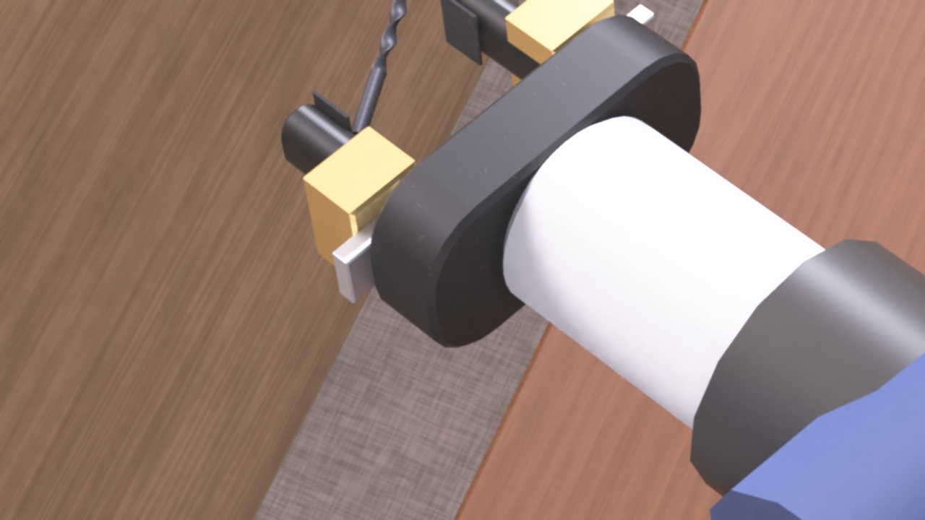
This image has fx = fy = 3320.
| depth excess of pixel (652, 409) over pixel (652, 58) (inches) | 8 |
| pixel (585, 145) distance from lens (inches) | 34 |
| greater camera distance (pixel (597, 211), pixel (274, 472)) | pixel (274, 472) |
| depth order pixel (596, 264) vs pixel (499, 89) - farther | pixel (499, 89) |
| direct distance pixel (652, 58)–pixel (652, 409) (inches) | 9 |
| 3D distance between pixel (274, 472) and pixel (597, 211) (inches) | 46 |
| real distance pixel (596, 264) to pixel (499, 89) (inches) | 50 |
